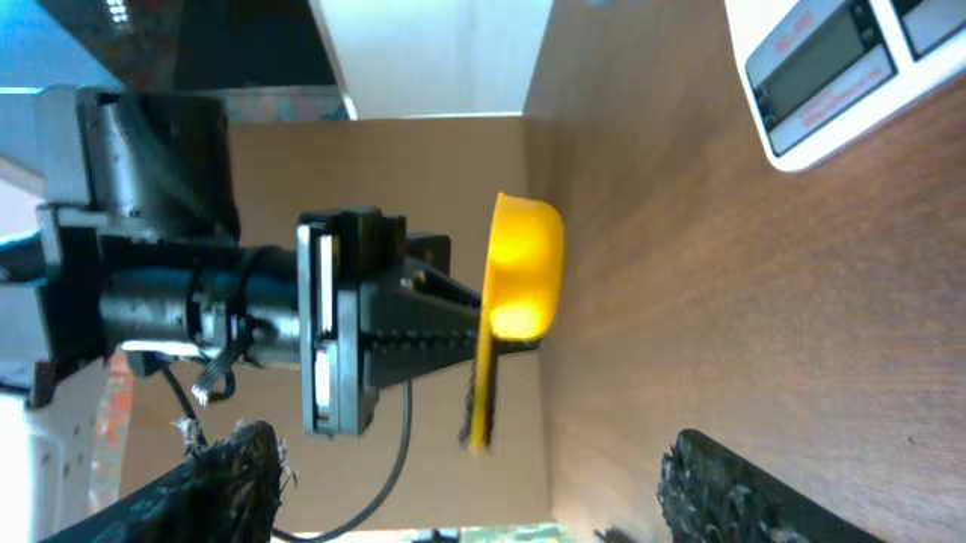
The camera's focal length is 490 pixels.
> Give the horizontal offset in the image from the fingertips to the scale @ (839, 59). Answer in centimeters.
right 14.6
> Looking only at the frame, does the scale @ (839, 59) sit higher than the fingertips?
yes
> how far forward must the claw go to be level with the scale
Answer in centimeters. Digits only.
14.4
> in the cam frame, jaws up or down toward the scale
up
